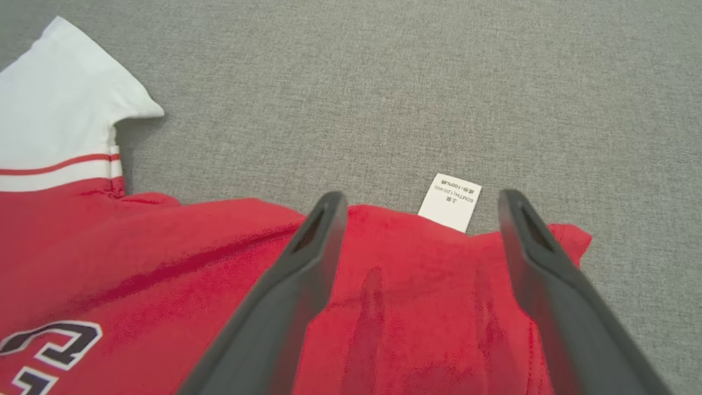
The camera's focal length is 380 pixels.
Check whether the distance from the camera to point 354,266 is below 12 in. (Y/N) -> Y.
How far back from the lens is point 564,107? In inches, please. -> 8.5
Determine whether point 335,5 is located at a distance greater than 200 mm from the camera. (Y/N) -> Y.
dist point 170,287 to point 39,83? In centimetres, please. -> 17.9
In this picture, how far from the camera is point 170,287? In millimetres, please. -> 197
